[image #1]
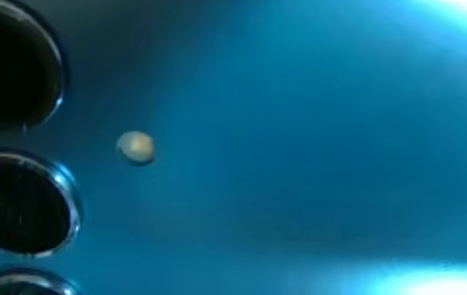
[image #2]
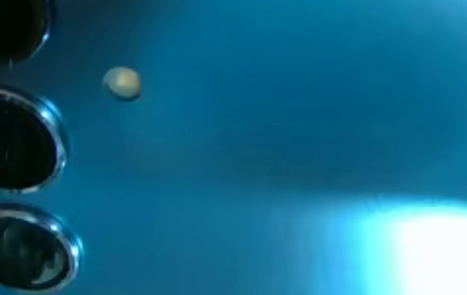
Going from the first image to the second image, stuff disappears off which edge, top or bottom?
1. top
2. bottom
1. top

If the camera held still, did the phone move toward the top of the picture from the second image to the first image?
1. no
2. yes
1. no

